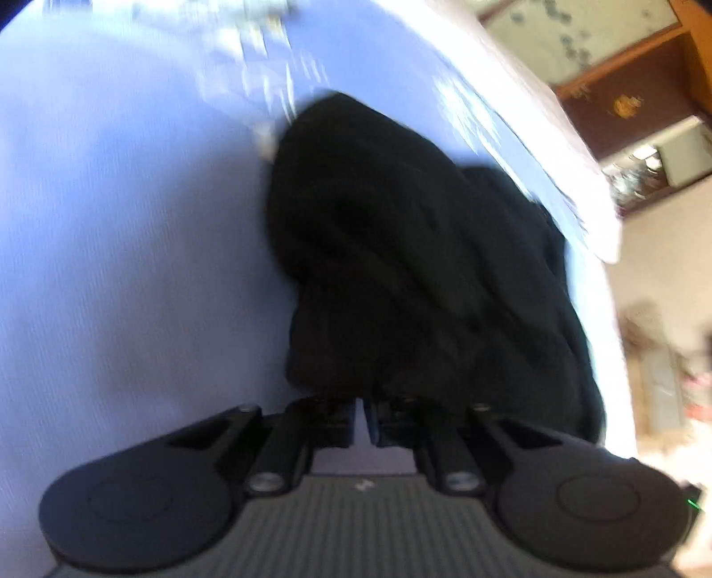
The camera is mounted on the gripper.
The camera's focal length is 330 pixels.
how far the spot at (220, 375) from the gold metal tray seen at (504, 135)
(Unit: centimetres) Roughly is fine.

I can't find the gold metal tray in this picture.

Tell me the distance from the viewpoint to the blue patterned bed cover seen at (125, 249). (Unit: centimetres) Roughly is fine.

roughly 11 cm

